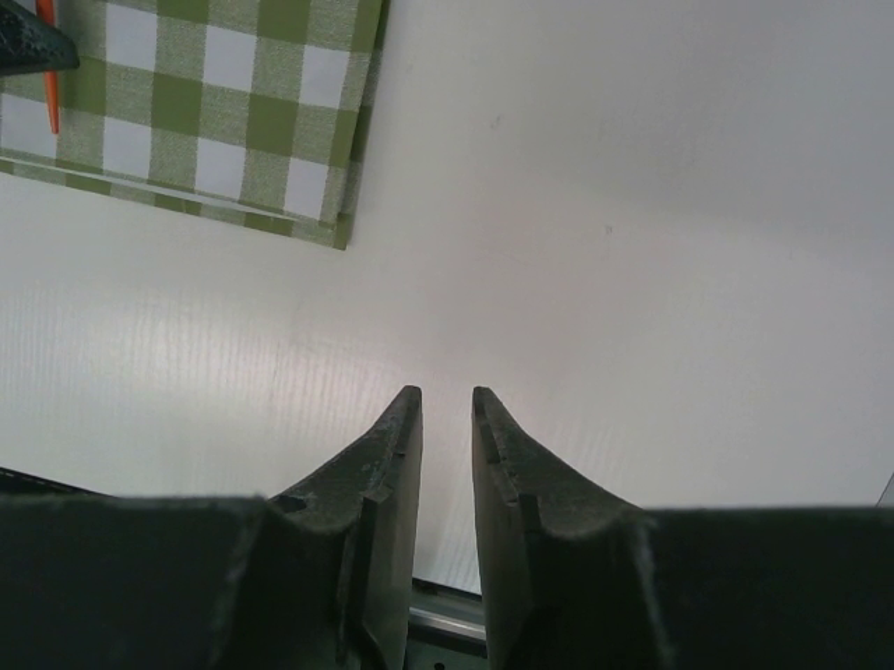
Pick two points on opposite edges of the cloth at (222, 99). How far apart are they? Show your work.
True span ≈ 15.1 cm
Endpoints: (61, 73), (366, 124)
Span in pixels = √((366 - 61)² + (124 - 73)²) = 309 px
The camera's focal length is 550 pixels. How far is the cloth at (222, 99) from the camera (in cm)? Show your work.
Depth = focal length · true span / span in pixels = 550 · 15.1 / 309 = 26.9 cm
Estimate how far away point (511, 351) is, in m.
0.276
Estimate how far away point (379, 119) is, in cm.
25.3
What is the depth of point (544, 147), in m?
0.250
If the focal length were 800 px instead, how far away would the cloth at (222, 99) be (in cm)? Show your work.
Depth = focal length · true span / span in pixels = 800 · 15.1 / 309 = 39.1 cm
